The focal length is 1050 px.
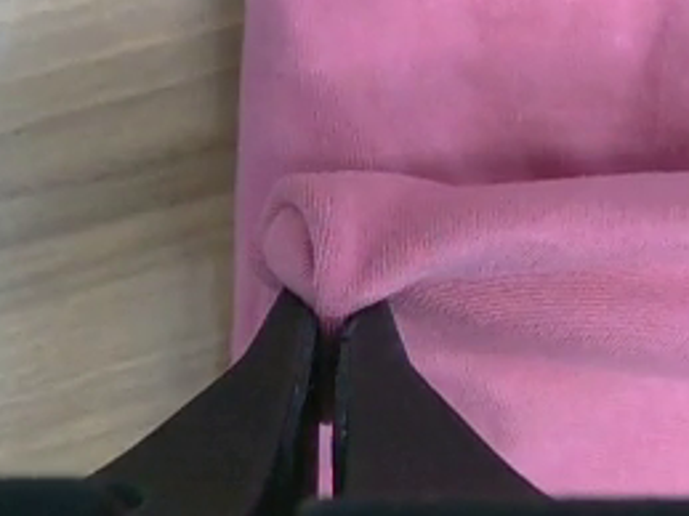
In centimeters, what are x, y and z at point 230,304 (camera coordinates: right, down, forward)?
(-2.1, 0.8, 19.6)

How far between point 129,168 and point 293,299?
0.199ft

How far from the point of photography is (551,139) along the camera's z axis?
0.636 ft

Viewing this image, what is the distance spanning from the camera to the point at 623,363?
19.8cm

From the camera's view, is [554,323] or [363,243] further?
[554,323]

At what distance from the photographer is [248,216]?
0.185 meters

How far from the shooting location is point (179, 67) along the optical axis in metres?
0.178

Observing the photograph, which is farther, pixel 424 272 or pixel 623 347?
pixel 623 347

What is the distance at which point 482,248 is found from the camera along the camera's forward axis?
168mm

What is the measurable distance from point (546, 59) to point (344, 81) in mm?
38

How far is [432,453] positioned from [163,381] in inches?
4.74

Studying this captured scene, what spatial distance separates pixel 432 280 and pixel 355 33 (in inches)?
1.77

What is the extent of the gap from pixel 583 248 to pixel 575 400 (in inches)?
1.58

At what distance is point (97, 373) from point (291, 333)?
0.086 metres

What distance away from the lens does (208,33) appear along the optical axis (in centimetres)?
17.7

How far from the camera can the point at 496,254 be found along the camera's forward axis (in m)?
0.170

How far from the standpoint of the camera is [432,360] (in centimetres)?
19.0

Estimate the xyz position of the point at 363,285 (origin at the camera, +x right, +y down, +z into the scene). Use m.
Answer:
(0.003, 0.004, 0.143)

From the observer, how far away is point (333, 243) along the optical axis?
0.497 ft

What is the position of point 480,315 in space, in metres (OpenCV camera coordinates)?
(0.023, 0.010, 0.180)
